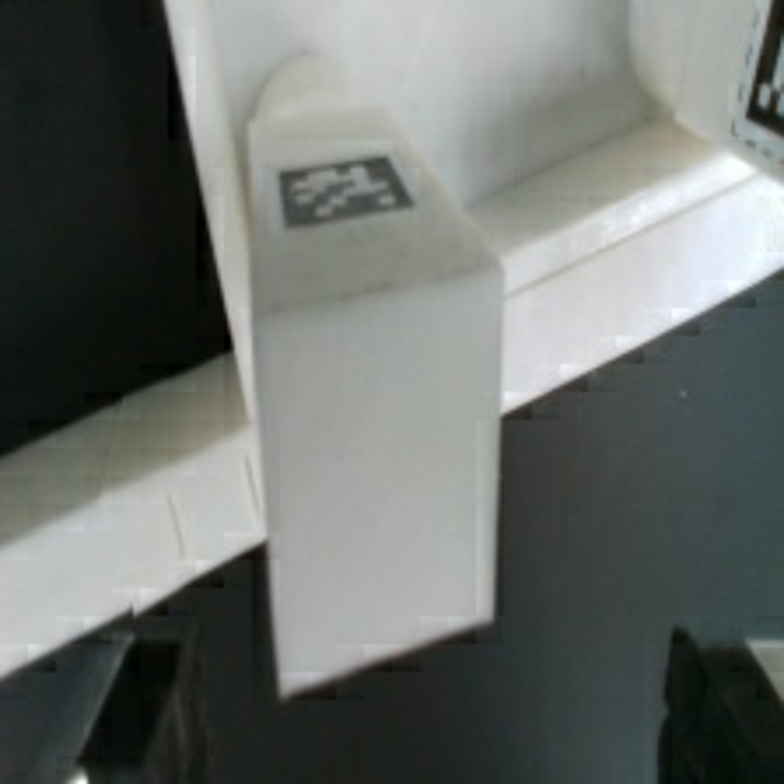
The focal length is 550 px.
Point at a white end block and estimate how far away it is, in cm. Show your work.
Position in the image: (376, 306)
Edge pixels: (261, 403), (499, 393)
Size in the image = sqrt((499 - 261)^2 + (403 - 393)^2) = 238 px
Physical size: about 3.0 cm
Depth = focal length * physical size / size in the image = 550 * 3.0 / 238 = 6.9 cm
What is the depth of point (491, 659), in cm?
22.7
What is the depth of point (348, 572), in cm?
7.2
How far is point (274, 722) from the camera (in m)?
0.21
